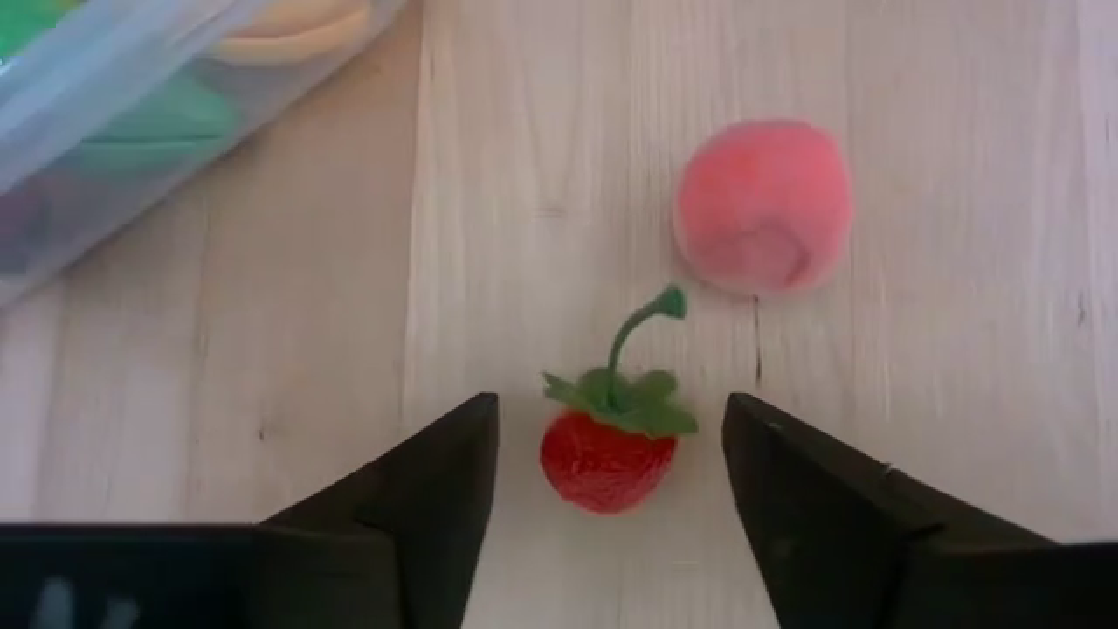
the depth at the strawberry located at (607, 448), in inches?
3.9 inches

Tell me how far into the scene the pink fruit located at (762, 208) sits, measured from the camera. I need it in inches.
3.7 inches

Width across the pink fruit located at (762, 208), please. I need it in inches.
1.2 inches

